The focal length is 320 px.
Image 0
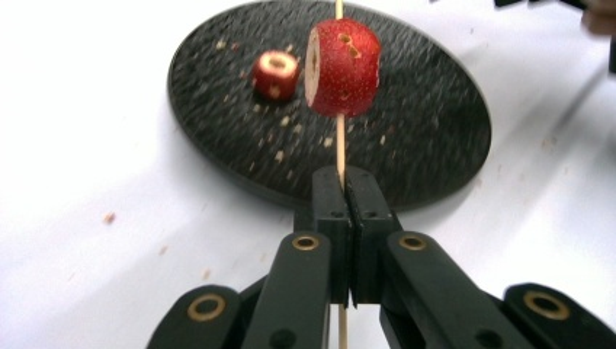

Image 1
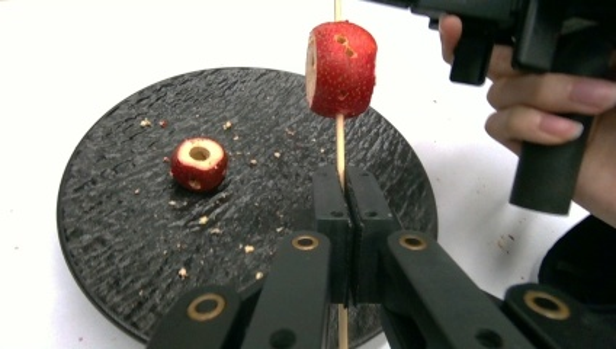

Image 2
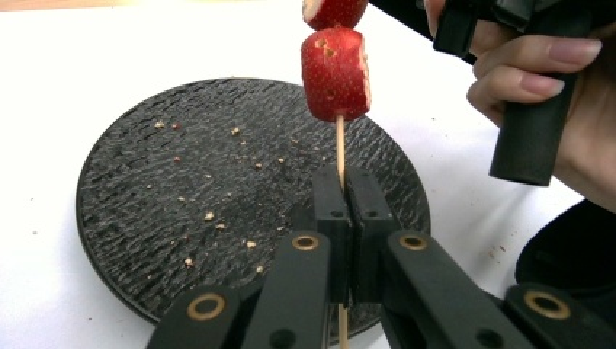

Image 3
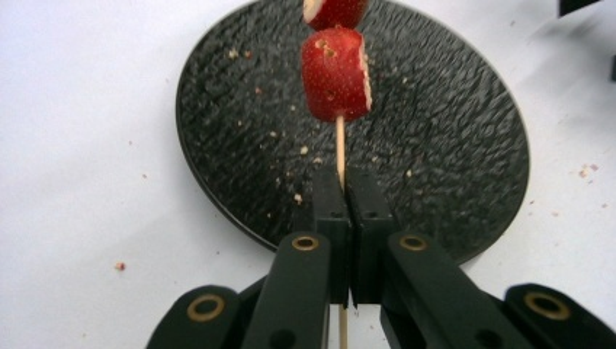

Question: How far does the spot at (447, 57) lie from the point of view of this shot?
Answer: about 224 millimetres

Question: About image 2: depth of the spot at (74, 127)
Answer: about 215 millimetres

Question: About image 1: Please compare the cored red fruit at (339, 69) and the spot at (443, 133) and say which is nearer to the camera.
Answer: the cored red fruit at (339, 69)

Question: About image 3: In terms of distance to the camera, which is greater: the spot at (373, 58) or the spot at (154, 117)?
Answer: the spot at (373, 58)

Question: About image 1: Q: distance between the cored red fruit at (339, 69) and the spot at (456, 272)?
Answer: about 55 millimetres

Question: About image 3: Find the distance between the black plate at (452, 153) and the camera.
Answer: about 191 millimetres

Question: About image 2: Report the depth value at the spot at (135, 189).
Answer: about 174 millimetres

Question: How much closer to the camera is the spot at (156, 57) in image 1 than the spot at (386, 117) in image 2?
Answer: 44 millimetres

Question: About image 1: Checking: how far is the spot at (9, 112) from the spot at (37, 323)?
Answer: about 146 millimetres

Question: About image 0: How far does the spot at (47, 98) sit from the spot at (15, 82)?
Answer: about 25 millimetres

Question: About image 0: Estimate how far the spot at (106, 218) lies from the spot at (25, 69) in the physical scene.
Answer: about 134 millimetres

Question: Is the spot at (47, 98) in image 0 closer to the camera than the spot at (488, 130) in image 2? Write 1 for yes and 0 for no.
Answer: 1

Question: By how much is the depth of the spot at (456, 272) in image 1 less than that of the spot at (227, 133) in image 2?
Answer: 171 millimetres

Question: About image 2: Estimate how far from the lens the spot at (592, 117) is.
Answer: about 136 millimetres

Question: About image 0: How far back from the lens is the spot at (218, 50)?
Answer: about 215 millimetres

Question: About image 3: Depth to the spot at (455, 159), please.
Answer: about 188 millimetres

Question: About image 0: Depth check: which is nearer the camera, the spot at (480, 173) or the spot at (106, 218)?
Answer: the spot at (106, 218)

